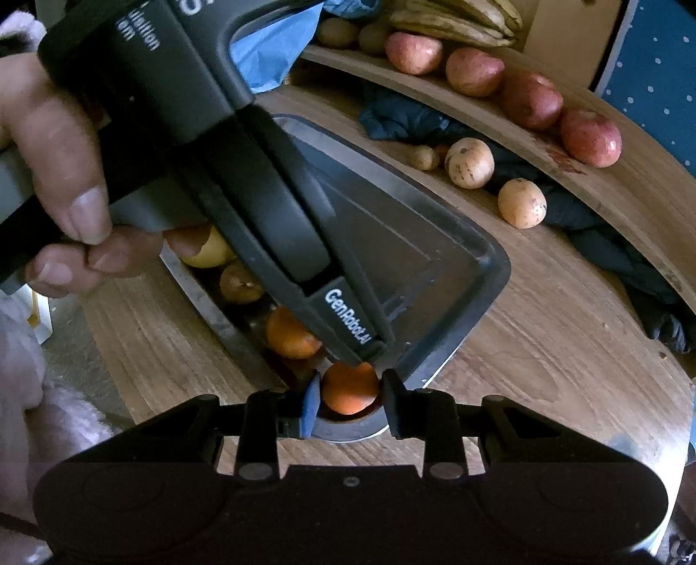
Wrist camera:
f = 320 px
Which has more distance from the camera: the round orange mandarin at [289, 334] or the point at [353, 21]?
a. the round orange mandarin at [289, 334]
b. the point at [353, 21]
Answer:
b
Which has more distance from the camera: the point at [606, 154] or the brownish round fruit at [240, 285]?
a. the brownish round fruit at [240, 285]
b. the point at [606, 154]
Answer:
b
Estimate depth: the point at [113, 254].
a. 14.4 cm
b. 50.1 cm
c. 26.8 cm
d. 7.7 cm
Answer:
d
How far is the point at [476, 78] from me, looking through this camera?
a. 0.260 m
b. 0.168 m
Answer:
a
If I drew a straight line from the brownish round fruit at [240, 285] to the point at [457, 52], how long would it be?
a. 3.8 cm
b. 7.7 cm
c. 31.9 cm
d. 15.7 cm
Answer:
c
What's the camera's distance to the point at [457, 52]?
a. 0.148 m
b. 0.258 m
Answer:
b
